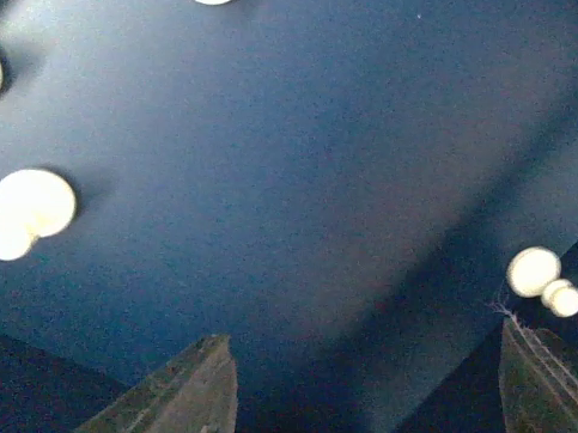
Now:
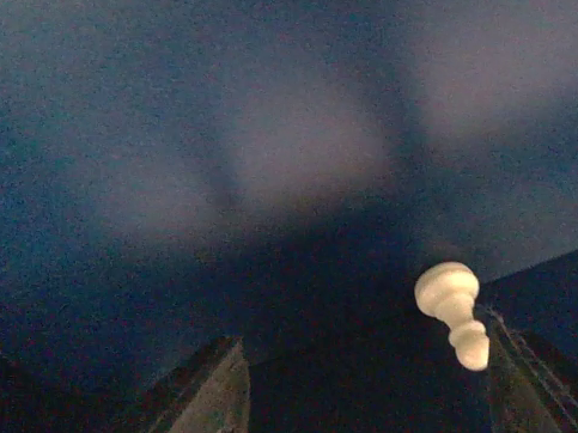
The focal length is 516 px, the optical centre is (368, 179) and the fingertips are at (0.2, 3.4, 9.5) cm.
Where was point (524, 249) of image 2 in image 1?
out of view
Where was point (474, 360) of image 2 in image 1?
[566, 307]
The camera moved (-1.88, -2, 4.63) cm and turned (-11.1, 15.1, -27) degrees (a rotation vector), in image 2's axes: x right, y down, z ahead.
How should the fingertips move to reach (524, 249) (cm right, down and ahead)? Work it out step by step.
Same point in image 1: out of view, so can't triangulate
Depth by eye ≈ 12.9 cm
Right of the camera = (x − centre x) × depth / focal length = (524 − 368) × 12.9 / 516 = 3.9 cm
Down from the camera = (y − centre y) × depth / focal length = (249 − 179) × 12.9 / 516 = 1.8 cm
Offset = (right, down, depth) − fingertips = (3.9, 1.8, 12.9) − (0.2, 3.4, 9.5) = (3.7, -1.6, 3.4) cm
Between the fingers? no
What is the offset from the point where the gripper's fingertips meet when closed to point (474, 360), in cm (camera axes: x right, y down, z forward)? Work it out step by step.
Same point in image 1: (566, 307)
Lens distortion: small
With the camera's turn undone = (566, 307) rotated by (11.1, -15.1, 27) degrees = (372, 243)
Shift in y = 243 − 360 = -117 px
Pixels from centre = 243 − 179 = 64 px
Depth = (focal length × move down − pixels from centre × move ahead) / shift = (516 × (-2) − 64 × 4.63) / (-117) = (-1032 − 296.32) / (-117) = -1328.32 / (-117) = 11.4 cm
Right of the camera = (x − centre x) × depth / focal length = (474 − 368) × 11.4 / 516 = 2.3 cm
Down from the camera = (y − centre y) × depth / focal length = (360 − 179) × 11.4 / 516 = 4.0 cm
Offset = (right, down, depth) − fingertips = (2.3, 4.0, 11.4) − (0.2, 3.4, 9.5) = (2.1, 0.6, 1.9) cm
Between the fingers? maybe
